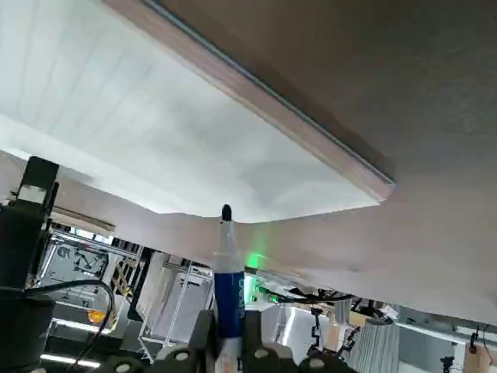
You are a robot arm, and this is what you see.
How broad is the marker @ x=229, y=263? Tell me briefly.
0.5 inches
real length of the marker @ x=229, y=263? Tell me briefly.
Maybe 2.2 inches.
